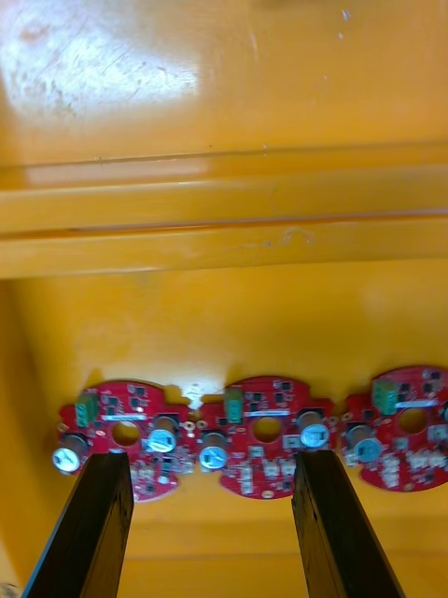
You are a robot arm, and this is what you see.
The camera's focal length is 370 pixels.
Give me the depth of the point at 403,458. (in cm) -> 23.6 cm
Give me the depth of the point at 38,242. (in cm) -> 13.4 cm
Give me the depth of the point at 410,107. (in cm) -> 17.2 cm
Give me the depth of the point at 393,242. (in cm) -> 13.1 cm
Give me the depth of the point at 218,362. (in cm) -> 22.6 cm
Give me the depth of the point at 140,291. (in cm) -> 21.0 cm
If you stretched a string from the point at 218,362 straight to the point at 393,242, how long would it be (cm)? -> 12.9 cm
